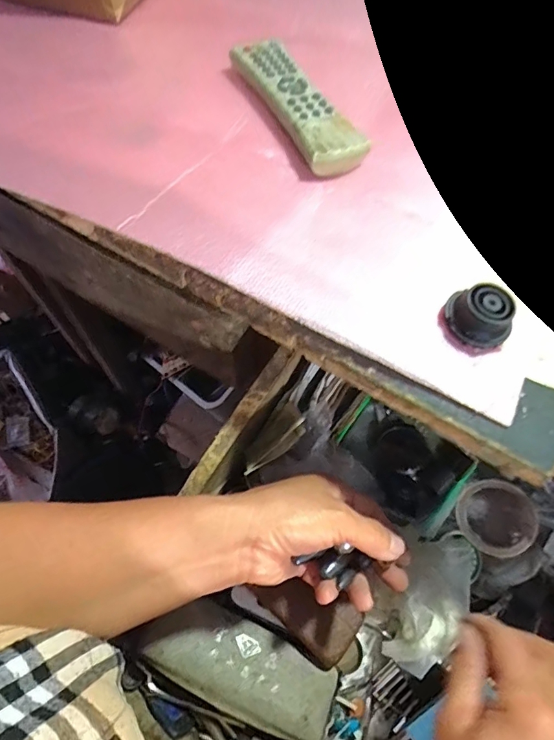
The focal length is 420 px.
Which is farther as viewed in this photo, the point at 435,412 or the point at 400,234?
the point at 400,234

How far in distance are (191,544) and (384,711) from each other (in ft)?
0.790

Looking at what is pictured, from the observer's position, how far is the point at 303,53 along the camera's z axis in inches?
15.58

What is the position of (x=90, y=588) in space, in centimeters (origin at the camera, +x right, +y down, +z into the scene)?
(-10.6, 12.4, 24.1)

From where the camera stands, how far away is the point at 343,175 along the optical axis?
32.3cm

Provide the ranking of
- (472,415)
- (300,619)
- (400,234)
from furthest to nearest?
(300,619), (400,234), (472,415)

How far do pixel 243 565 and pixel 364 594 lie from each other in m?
0.085

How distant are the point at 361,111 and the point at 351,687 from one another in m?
0.487

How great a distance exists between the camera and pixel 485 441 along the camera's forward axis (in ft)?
0.771

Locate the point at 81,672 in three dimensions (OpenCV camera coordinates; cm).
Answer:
(-9.6, 14.9, 20.8)

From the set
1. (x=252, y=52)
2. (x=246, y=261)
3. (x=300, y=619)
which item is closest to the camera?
(x=246, y=261)

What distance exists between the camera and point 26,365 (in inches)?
45.41

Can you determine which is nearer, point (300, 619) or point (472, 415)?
point (472, 415)

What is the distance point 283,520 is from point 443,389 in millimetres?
125

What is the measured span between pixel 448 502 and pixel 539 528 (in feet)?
0.232

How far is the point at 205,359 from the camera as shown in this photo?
1.450 ft

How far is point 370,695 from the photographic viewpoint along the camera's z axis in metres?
0.347

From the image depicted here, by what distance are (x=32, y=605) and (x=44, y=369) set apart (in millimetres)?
1071

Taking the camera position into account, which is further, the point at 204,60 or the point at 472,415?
the point at 204,60

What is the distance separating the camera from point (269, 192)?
305 mm

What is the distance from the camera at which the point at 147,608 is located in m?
0.257

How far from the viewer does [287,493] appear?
0.892 ft

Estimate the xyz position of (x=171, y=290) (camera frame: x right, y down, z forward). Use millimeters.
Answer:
(-92, -69, 370)
